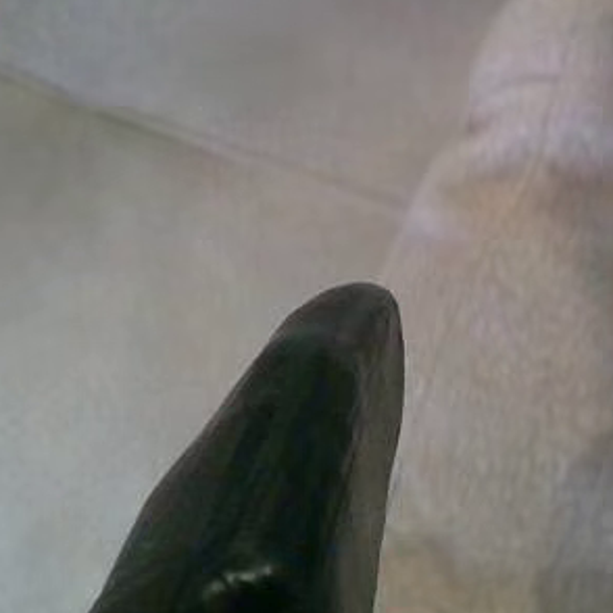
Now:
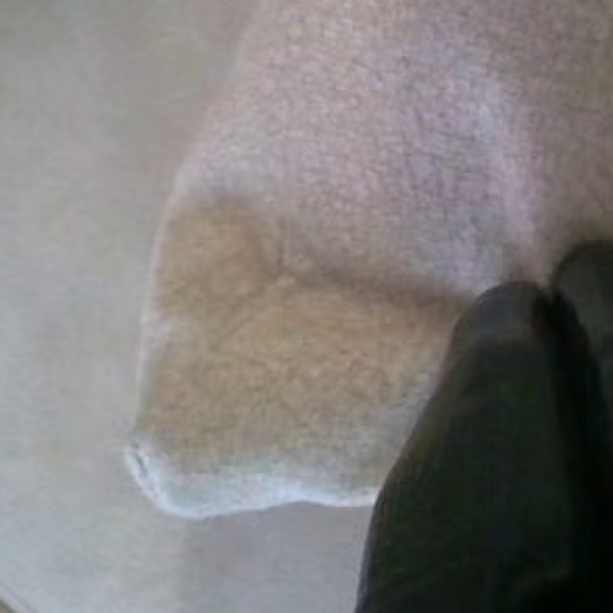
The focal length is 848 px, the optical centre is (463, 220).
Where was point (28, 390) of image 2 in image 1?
[5, 595]
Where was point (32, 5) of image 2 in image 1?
[80, 229]
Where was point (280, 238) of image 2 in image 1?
hidden
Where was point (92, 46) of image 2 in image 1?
[129, 270]
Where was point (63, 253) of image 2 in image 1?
[68, 457]
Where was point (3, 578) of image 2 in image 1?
out of view
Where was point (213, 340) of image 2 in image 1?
hidden
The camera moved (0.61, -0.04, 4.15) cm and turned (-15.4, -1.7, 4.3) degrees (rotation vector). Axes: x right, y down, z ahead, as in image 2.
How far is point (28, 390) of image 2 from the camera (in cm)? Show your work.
Match in image 1: (5, 595)
Lens distortion: small
Corrected for the turn = (5, 595) rotated by (15.4, 1.7, -4.3) degrees = (90, 371)
Shift in x = 90 - 28 = 62 px
Pixels from centre = 90 - 463 = -373 px
Depth = (focal length · move right - pixels from centre · move ahead) / shift = (848 · 0.61 - (-373) · 4.15) / 62 = (517.28 - (-1547.95)) / 62 = 2065.23 / 62 = 33.3 cm
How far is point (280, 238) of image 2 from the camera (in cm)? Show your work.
Match in image 1: hidden, so can't triangulate
Estimated depth ≈ 10.5 cm
